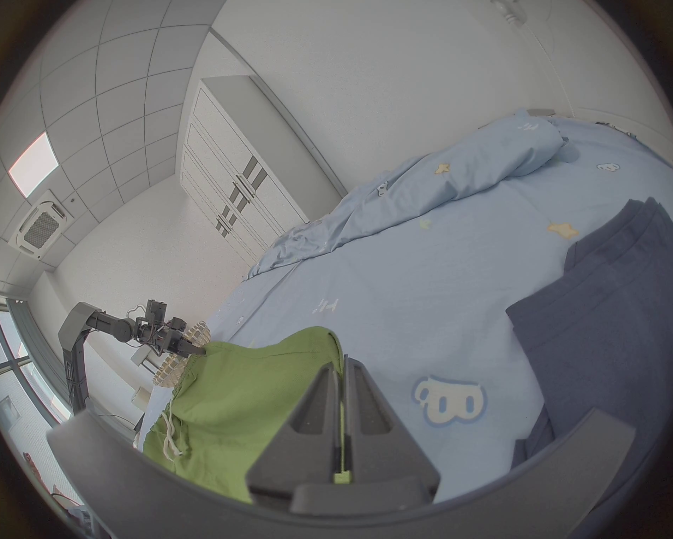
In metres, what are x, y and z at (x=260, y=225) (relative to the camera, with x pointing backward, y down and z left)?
(-1.621, -0.412, 0.715)

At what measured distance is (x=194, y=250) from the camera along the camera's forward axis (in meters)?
2.19

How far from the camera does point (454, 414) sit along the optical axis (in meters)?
0.09

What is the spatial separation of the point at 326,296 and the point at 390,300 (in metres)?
0.14

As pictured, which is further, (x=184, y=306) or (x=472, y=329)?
(x=184, y=306)

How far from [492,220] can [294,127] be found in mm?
1710

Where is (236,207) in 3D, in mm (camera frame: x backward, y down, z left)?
(-1603, -605, 978)

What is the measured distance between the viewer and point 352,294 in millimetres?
284

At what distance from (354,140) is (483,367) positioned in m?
1.54

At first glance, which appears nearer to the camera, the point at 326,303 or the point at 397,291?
the point at 397,291

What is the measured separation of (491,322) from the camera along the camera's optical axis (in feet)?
0.39

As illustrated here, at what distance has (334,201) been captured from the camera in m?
1.52

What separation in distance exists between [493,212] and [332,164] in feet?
4.93

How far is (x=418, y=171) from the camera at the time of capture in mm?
390

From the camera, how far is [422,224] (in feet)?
1.05

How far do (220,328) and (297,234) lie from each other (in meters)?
0.48

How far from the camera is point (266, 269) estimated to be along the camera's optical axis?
2.963 ft

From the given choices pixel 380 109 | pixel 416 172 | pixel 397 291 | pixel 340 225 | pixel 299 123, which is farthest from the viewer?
pixel 299 123

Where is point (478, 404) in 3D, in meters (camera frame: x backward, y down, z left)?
(-0.082, 0.087, -0.092)

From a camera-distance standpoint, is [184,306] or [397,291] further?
[184,306]

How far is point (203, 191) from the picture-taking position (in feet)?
5.55

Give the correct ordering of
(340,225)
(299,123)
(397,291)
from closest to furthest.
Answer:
(397,291), (340,225), (299,123)

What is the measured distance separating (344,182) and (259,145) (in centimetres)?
76.3
